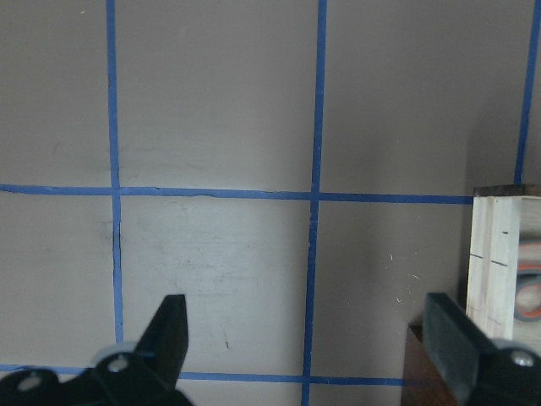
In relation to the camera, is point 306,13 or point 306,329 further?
point 306,329

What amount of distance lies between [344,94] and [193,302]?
31.1 centimetres

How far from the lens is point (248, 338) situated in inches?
19.65

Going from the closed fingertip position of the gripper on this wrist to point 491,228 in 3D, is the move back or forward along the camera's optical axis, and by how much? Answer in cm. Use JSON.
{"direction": "forward", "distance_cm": 24.2}

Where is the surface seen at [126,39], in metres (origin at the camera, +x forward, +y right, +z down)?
(0.451, -0.173, -0.186)

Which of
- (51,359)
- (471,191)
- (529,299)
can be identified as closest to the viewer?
(529,299)

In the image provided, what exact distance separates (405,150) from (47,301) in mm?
477

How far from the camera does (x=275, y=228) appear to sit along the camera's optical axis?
1.573ft

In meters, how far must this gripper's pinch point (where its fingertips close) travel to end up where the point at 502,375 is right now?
0.08

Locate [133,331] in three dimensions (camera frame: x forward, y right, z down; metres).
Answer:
(0.499, -0.181, 0.165)

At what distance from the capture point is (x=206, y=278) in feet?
1.60

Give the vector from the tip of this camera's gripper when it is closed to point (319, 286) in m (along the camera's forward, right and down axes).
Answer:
(0.330, 0.041, 0.066)

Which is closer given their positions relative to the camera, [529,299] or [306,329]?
[529,299]

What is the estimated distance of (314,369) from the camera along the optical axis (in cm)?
50.4

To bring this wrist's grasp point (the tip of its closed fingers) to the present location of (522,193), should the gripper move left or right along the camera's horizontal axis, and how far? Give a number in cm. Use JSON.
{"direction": "right", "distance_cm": 20.8}

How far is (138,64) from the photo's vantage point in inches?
17.90

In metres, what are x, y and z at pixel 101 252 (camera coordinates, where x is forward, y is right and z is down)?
(0.485, -0.217, 0.062)

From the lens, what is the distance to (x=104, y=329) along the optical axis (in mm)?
499

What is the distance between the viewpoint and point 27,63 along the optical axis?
45.6cm

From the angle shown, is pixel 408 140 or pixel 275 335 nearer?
pixel 408 140

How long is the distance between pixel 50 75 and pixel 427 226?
478 millimetres

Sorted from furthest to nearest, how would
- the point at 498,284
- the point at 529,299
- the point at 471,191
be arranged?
the point at 471,191 → the point at 529,299 → the point at 498,284

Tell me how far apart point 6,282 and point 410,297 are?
1.652ft

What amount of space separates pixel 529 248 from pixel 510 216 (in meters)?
0.09

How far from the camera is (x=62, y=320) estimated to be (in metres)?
0.50

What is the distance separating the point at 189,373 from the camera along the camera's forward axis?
507 millimetres

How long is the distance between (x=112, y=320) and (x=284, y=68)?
37.3cm
